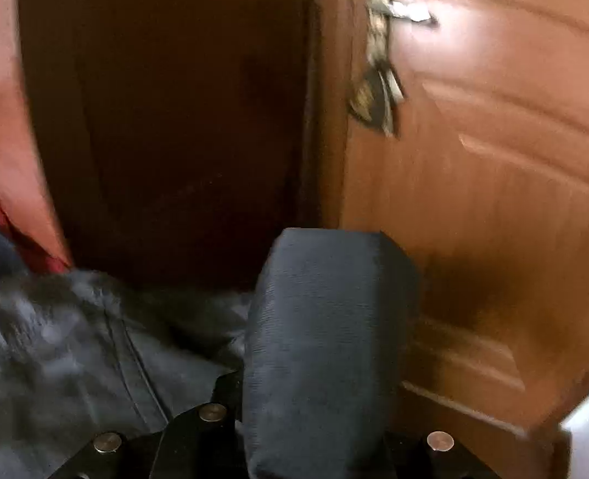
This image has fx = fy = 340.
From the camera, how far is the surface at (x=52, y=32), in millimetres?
Roughly 293 mm.
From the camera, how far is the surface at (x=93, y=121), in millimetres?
Roughly 394 mm.
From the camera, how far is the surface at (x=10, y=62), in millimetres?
Roughly 275 mm.
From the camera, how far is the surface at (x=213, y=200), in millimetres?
Roughly 679 mm.
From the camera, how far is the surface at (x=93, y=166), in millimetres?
Roughly 418 mm.
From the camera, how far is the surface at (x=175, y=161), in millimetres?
Roughly 569 mm.
